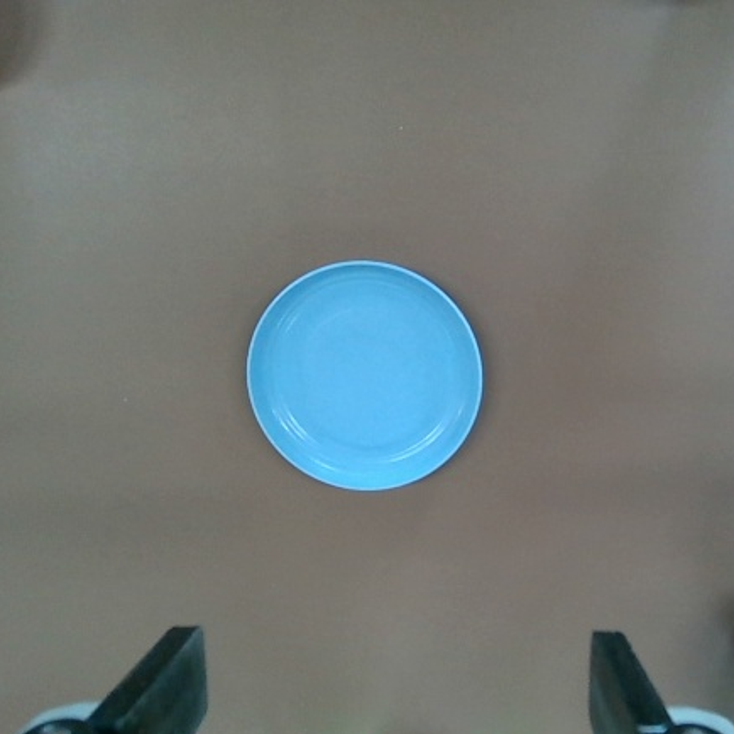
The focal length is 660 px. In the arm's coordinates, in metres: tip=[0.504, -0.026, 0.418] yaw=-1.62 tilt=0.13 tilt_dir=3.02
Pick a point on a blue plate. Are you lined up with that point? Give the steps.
Blue plate: at (364, 372)
Going straight down, the gripper lands at: (433, 362)
Error right in the picture ~ -0.060 m
Error up in the picture ~ -0.008 m
Picture right, in the arm's axes = (cos(yaw), sin(yaw)) = (cos(-1.62), sin(-1.62)) = (-0.049, -0.999)
Picture up, in the arm's axes = (-sin(yaw), cos(yaw)) = (0.999, -0.049)
Move = error right * picture right + error up * picture up = -0.060 * (-0.049, -0.999) + (-0.008) * (0.999, -0.049) = (-0.005, 0.060) m
Target = tip + move = (0.504, -0.026) + (-0.005, 0.060) = (0.499, 0.034) m
Length of the move = sqrt((-0.005)**2 + 0.060**2) = 0.060 m
Lined up (within 0.02 m)? 0.060 >= 0.02, so no
